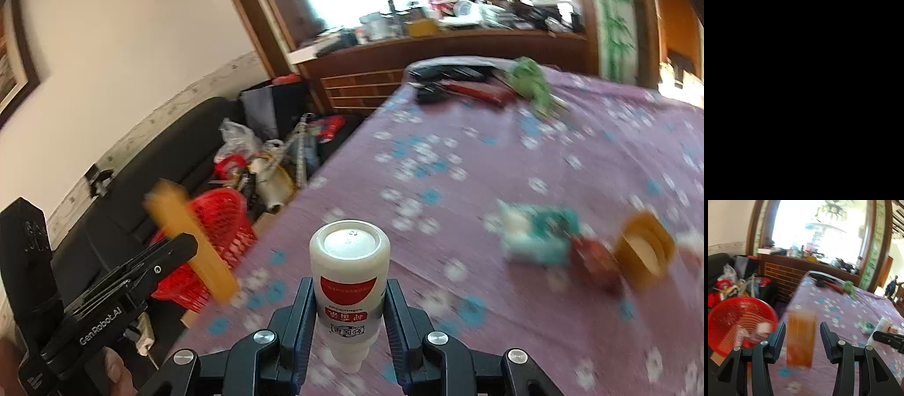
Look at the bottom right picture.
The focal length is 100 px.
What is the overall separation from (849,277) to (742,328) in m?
0.981

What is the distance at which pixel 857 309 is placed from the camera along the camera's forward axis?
1.456ft

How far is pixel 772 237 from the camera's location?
106.0 centimetres

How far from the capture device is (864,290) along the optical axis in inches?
42.92

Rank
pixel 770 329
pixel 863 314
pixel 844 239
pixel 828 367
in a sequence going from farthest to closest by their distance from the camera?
pixel 844 239 → pixel 863 314 → pixel 770 329 → pixel 828 367

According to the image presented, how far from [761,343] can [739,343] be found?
24.9 centimetres

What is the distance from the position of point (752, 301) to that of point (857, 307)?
1.603 ft

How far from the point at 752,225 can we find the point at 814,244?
91.6 cm

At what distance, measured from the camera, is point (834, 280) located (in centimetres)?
69.6

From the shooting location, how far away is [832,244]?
944 millimetres

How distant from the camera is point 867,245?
753mm

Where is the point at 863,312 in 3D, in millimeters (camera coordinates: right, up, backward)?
(305, -76, -429)

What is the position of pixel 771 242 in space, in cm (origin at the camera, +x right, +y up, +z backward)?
(-46.8, 76.0, -109.4)

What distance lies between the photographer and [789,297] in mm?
1143

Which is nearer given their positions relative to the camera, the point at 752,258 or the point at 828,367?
the point at 828,367

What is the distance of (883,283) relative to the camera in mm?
3477

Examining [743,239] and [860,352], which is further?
[743,239]

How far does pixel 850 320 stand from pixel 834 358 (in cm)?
33.7

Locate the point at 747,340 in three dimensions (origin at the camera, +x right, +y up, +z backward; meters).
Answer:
(-0.188, -0.135, -0.243)

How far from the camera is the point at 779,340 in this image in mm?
86

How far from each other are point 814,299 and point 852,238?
3.187 ft

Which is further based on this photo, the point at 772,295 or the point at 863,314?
the point at 772,295

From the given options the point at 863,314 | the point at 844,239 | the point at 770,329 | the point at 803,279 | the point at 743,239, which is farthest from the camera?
the point at 743,239
